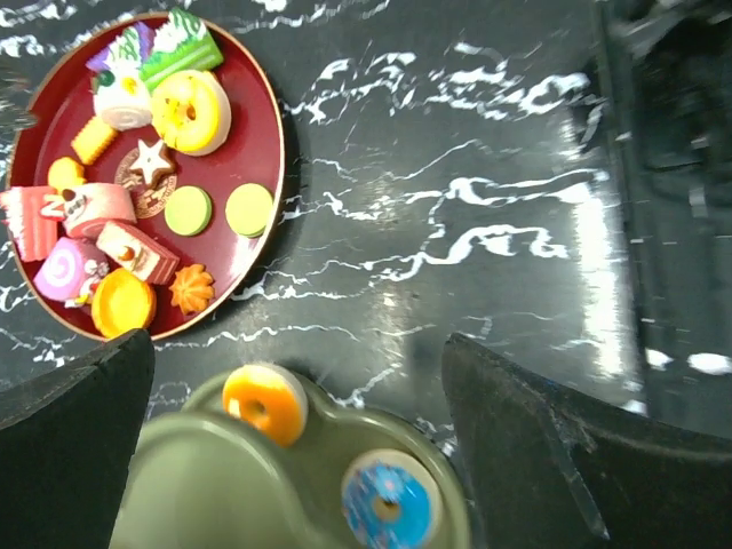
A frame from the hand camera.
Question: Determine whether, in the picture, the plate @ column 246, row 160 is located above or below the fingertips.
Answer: above

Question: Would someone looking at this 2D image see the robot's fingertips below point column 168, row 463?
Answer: no

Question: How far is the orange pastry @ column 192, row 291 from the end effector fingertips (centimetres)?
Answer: about 29.3 cm

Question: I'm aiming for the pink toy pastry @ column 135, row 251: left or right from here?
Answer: left

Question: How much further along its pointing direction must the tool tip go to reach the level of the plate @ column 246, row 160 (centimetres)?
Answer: about 27.3 cm

